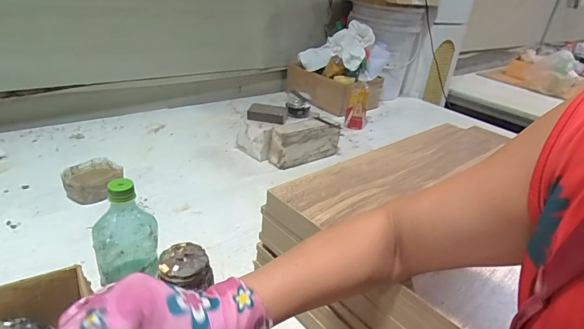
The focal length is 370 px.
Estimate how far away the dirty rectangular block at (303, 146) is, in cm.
102.9
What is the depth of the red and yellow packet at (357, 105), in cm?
127.9
